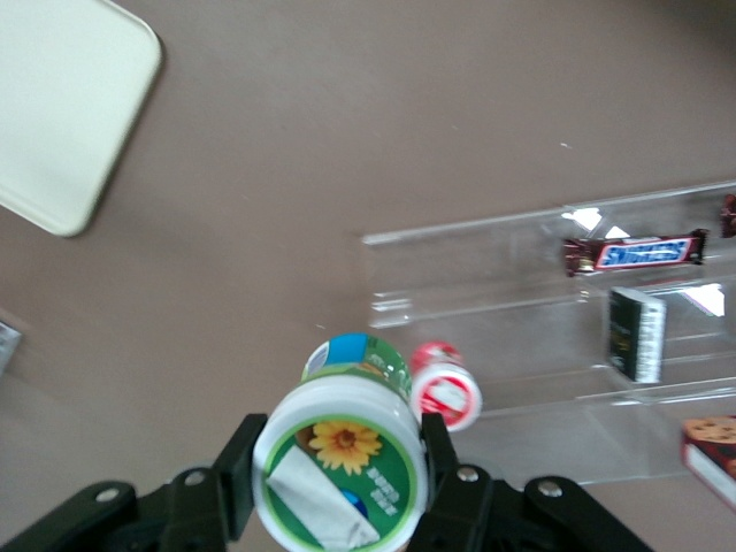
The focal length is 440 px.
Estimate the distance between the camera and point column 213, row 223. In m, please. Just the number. 0.523
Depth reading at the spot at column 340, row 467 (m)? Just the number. 0.130
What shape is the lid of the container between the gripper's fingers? Round
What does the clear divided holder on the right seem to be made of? It seems to be made of transparent plastic.
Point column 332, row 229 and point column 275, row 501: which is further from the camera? point column 332, row 229
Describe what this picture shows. A black gripper is around a green and white container with a yellow flower on its lid, near a clear tray of small packaged items on a brownish surface.
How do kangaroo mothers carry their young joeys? They carry them in a pouch on their belly.
